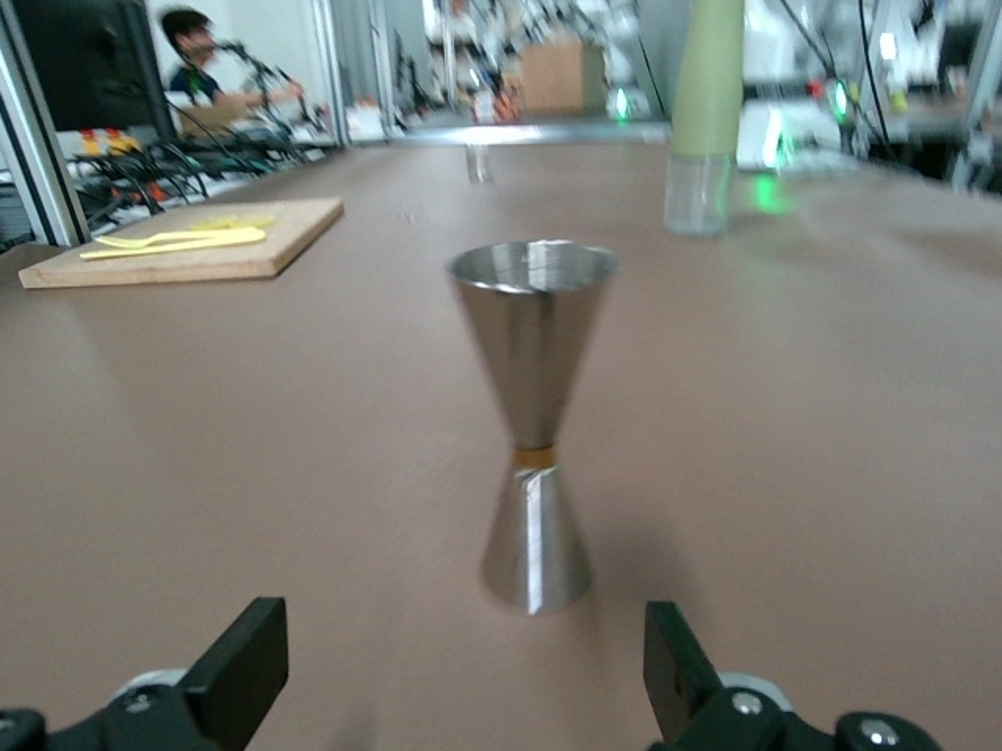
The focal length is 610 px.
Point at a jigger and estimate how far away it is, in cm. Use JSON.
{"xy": [529, 296], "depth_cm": 15.2}
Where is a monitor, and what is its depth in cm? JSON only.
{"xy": [88, 46], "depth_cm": 118.2}
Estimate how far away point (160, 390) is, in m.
0.368
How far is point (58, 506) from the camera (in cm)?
26.5
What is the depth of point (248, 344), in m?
0.429
